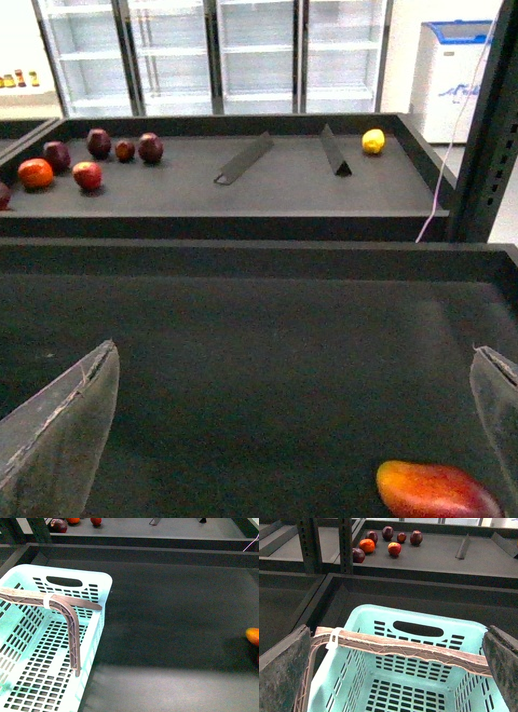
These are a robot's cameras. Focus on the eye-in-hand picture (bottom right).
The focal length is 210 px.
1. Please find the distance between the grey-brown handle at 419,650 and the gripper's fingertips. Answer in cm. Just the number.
15.1
